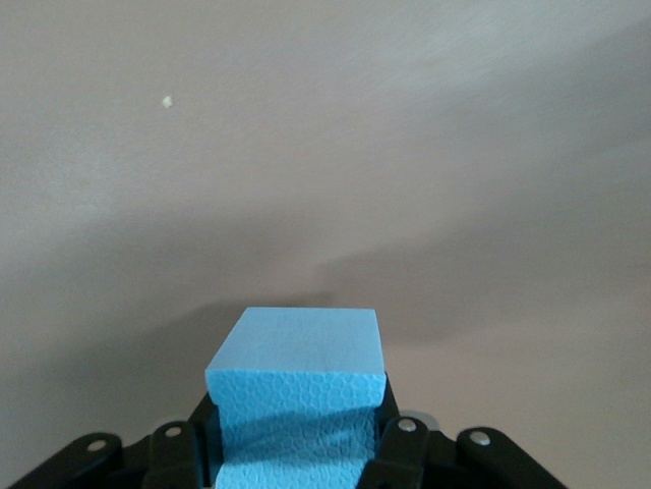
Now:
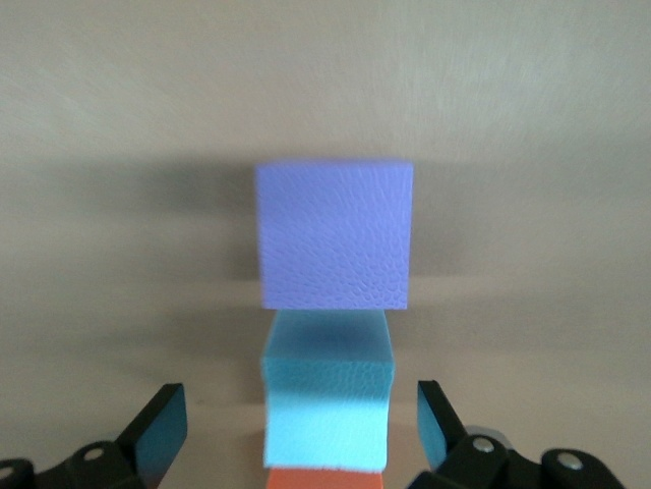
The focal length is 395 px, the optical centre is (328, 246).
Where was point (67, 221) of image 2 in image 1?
[524, 117]
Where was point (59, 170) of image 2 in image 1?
[516, 69]
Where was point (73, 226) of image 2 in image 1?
[529, 121]
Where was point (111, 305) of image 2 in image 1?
[564, 190]
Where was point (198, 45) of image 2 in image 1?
out of view
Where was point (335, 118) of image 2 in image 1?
out of view
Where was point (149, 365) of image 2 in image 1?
[598, 241]
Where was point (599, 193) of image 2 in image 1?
out of view
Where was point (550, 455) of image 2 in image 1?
on the gripper
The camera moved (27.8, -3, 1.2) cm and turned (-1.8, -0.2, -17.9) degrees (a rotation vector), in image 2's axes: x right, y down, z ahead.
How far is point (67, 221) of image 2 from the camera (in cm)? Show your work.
Same point in image 1: (524, 117)
Lens distortion: small
With the camera's turn undone = (524, 117) rotated by (1.8, 0.2, 17.9) degrees = (560, 171)
Disparity in x = 560 - 67 = 493 px
Pixels from centre = 560 - 328 = 232 px
Depth = (focal length * move right - pixels from centre * move ahead) / disparity = (395 * 27.8 - 232 * 1.2) / 493 = (10981 - 278.4) / 493 = 10702.6 / 493 = 21.7 cm
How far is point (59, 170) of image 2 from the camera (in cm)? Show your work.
Same point in image 1: (516, 69)
Lens distortion: small
With the camera's turn undone = (516, 69) rotated by (1.8, 0.2, 17.9) degrees = (568, 122)
Disparity in x = 568 - 59 = 509 px
Pixels from centre = 568 - 328 = 240 px
Depth = (focal length * move right - pixels from centre * move ahead) / disparity = (395 * 27.8 - 240 * 1.2) / 509 = (10981 - 288) / 509 = 10693 / 509 = 21.0 cm
